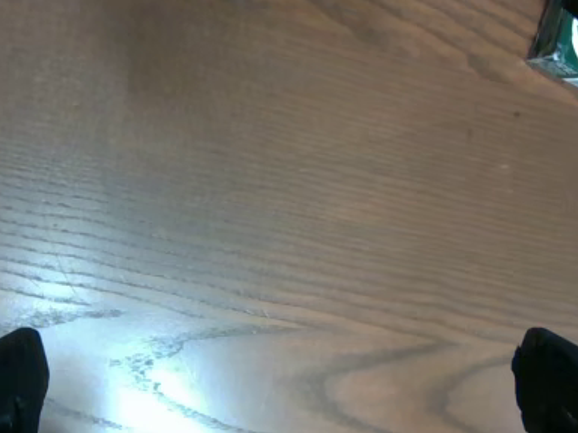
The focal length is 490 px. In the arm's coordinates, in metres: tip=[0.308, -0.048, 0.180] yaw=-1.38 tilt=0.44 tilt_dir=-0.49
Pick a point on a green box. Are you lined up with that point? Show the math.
Green box: at (568, 56)
Going straight down, the gripper lands at: (178, 205)
Gap right in the image ≈ 0.241 m
Gap up in the image ≈ 0.091 m
Image right, in the arm's axes = (cos(yaw), sin(yaw)) = (cos(-1.38), sin(-1.38)) = (0.190, -0.982)
Image up, in the arm's axes = (-sin(yaw), cos(yaw)) = (0.982, 0.190)
Move = gap right × image right + gap up × image up = 0.241 × (0.190, -0.982) + 0.091 × (0.982, 0.190) = (0.135, -0.219) m
New position = tip + move = (0.308, -0.048) + (0.135, -0.219) = (0.443, -0.267) m
Distance to move = √(0.135² + (-0.219)²) = 0.257 m
Lined up (within 0.02 m)? 0.257 ≥ 0.02, so no
